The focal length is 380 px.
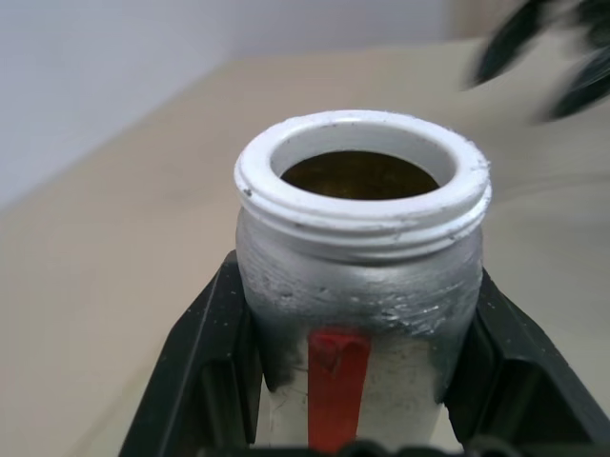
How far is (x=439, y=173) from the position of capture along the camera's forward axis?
66mm

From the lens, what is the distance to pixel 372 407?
0.07 m

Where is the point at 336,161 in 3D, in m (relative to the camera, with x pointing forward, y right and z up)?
(0.073, 0.006, 0.013)

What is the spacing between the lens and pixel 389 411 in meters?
0.07

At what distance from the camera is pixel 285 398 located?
73mm

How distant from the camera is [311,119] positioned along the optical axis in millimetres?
70

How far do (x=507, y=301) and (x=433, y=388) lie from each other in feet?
0.07

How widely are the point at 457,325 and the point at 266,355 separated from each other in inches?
1.35

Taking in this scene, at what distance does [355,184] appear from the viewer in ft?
0.25

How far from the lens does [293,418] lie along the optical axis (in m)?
0.07

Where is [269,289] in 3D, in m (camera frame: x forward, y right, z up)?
(0.061, -0.006, -0.010)

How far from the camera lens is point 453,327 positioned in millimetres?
61

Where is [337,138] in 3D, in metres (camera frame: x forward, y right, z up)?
(0.071, 0.006, 0.017)

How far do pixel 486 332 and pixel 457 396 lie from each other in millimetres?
17

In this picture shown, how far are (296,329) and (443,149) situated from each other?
3.9cm

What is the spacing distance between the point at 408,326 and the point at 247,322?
27 mm

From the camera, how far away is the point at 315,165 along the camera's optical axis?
0.07 m
